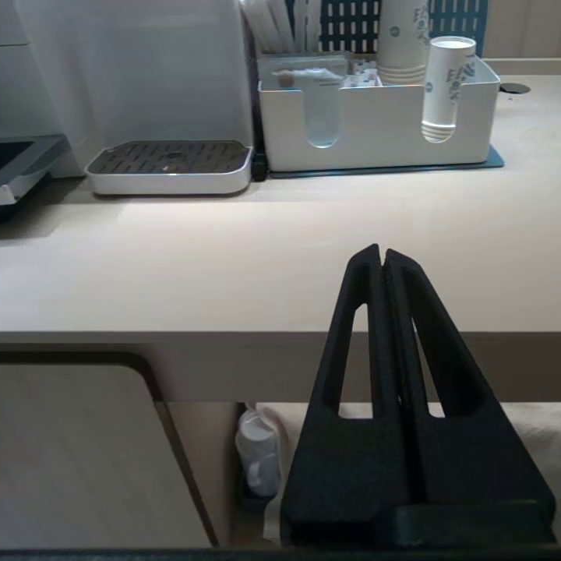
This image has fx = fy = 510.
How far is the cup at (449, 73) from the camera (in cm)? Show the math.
True span ≈ 9.7 cm
Endpoints: (442, 125), (455, 37)
Span in the image = √((455 - 442)² + (125 - 37)²) = 89 px
Depth = focal length × true span / span in the image = 510 × 9.7 / 89 = 55.6 cm
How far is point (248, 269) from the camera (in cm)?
48.0
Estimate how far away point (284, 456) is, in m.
0.72
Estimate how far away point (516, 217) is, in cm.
54.4
